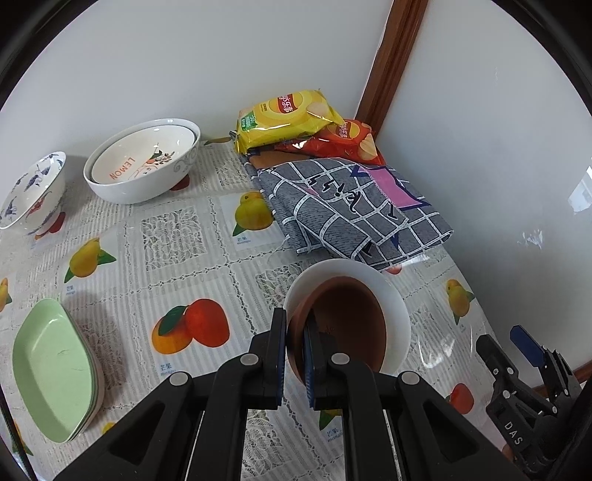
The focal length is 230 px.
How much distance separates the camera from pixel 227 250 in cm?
26.2

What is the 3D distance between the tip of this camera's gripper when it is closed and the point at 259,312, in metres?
0.11

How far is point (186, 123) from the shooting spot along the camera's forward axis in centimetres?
30.4

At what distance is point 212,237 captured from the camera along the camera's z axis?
269 millimetres

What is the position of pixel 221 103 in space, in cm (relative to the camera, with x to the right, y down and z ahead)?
(-13.9, -30.4, 35.8)

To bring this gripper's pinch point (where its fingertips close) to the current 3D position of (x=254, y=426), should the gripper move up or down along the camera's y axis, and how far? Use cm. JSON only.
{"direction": "down", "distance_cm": 12.1}

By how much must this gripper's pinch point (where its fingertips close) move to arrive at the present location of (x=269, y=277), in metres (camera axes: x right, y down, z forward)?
(-0.025, -0.012, 0.123)

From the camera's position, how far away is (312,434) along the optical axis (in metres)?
0.17

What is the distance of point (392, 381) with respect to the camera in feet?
0.22

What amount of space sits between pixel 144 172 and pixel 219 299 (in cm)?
25.2

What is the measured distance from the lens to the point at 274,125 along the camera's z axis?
1.066ft

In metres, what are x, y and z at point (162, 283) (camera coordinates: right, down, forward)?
(-0.143, 0.029, 0.222)

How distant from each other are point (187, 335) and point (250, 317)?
0.07 m

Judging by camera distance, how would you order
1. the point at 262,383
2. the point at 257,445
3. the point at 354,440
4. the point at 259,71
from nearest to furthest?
the point at 354,440 < the point at 262,383 < the point at 257,445 < the point at 259,71

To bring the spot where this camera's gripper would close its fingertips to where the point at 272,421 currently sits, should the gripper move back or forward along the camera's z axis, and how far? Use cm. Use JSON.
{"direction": "forward", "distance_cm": 4.0}

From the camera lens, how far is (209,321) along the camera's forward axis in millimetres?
213

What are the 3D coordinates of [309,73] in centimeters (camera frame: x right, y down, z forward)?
(3.8, -40.2, 37.4)

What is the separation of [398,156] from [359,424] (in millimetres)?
606

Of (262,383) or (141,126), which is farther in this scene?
(141,126)

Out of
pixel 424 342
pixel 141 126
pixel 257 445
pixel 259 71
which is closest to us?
pixel 257 445

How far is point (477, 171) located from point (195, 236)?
52.4 cm

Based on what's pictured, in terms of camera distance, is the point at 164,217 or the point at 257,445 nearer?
the point at 257,445

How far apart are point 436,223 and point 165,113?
51.4cm

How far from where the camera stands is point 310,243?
0.27 m

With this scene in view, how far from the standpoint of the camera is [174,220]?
0.878 ft

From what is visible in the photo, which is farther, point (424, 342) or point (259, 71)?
point (259, 71)

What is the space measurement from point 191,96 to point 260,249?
332 millimetres
